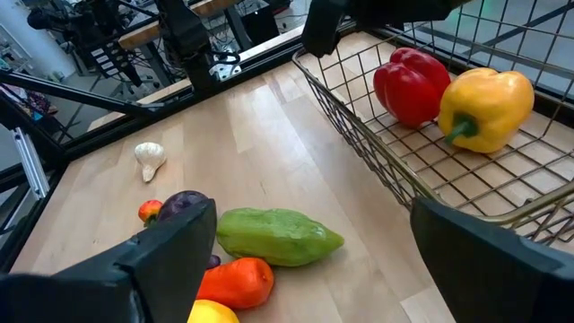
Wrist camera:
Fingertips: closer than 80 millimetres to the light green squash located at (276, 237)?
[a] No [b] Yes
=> [a] No
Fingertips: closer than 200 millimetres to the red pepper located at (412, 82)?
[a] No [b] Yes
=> [a] No
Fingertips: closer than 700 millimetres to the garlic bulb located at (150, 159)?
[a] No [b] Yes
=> [b] Yes
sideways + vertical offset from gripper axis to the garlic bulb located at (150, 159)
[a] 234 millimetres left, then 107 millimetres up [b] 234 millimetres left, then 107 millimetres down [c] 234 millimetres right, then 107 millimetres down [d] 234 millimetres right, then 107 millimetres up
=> [b] 234 millimetres left, then 107 millimetres down
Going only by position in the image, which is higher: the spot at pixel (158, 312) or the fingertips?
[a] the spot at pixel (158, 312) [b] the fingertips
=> [b] the fingertips
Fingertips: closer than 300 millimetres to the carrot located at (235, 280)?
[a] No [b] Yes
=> [b] Yes
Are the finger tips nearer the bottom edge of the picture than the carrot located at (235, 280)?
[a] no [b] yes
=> [a] no
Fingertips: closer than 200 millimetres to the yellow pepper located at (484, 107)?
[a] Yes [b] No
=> [b] No
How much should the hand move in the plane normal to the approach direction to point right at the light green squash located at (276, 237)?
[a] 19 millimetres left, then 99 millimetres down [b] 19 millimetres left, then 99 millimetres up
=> [a] 19 millimetres left, then 99 millimetres down
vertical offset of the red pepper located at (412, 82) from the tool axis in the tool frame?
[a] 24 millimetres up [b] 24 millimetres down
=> [a] 24 millimetres up
